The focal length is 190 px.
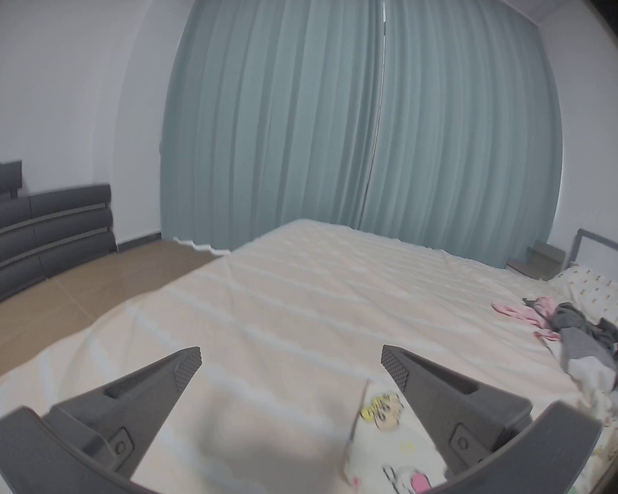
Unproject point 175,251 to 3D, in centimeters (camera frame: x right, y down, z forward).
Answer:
(-108.6, 2.8, 135.8)

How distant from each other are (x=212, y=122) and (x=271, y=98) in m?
0.466

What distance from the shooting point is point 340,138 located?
3.588 ft

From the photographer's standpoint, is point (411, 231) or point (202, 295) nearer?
point (202, 295)

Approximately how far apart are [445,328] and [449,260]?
0.606 meters

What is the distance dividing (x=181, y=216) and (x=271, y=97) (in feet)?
3.811

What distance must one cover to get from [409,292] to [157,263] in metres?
1.469

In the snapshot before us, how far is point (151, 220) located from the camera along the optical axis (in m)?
1.367

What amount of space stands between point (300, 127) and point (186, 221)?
45.48 inches

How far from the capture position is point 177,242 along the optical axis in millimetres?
1523

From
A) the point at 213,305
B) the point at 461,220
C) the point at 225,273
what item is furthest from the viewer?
the point at 461,220

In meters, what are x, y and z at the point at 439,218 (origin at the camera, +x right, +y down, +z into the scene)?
(0.843, -0.184, 1.116)

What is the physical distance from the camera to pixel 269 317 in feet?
0.833

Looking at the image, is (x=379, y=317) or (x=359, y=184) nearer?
(x=379, y=317)

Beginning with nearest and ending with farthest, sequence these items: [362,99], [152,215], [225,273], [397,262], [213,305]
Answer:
[213,305] < [225,273] < [397,262] < [362,99] < [152,215]

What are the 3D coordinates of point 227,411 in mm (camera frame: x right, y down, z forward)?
(-66, 139, 120)

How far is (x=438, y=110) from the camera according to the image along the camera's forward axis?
935 mm

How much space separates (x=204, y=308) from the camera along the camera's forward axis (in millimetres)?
242

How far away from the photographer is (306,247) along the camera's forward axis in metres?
0.586

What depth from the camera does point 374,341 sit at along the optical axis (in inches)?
9.42

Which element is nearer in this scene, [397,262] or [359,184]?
[397,262]

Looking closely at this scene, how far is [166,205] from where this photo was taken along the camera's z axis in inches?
55.14

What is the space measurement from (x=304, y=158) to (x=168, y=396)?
127.1 centimetres
